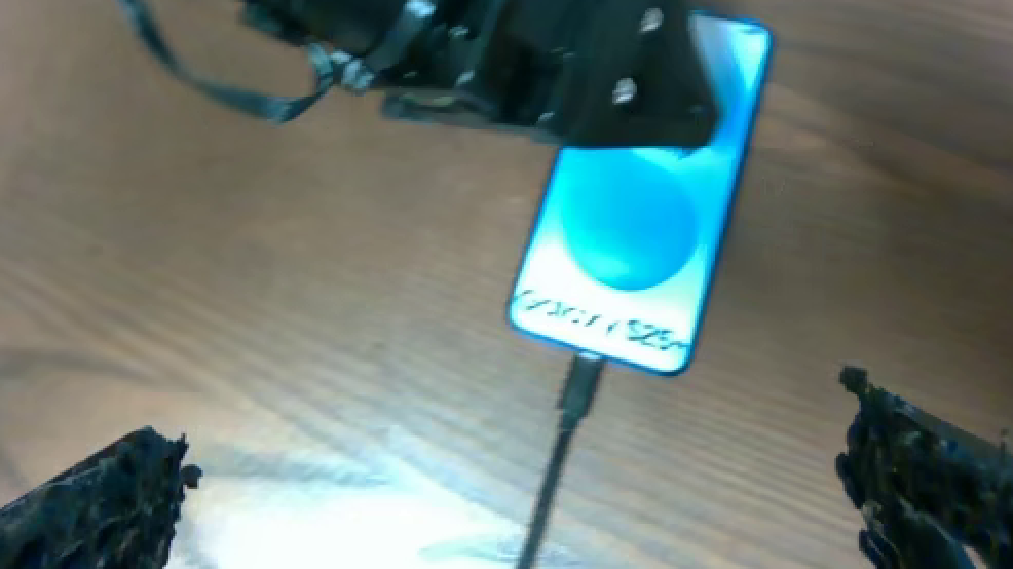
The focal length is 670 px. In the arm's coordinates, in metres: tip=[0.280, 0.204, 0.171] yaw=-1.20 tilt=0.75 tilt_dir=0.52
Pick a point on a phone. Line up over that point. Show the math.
Phone: pixel (623, 253)
Spot straight below the gripper: (553, 460)
Error right in the picture ≈ 0.030 m
Error up in the picture ≈ 0.080 m
Picture right, in the arm's axes = (cos(yaw), sin(yaw)) = (cos(-1.20), sin(-1.20)) = (0.362, -0.932)
Picture up, in the arm's axes = (-sin(yaw), cos(yaw)) = (0.932, 0.362)
Move = error right * picture right + error up * picture up = 0.030 * (0.362, -0.932) + 0.080 * (0.932, 0.362) = (0.085, 0.001) m
Goal = tip + move = (0.280, 0.204) + (0.085, 0.001) = (0.365, 0.205) m
Length of the move = sqrt(0.085^2 + 0.001^2) = 0.085 m
Lined up to begin with (within 0.02 m)? 0.085 >= 0.02, so no
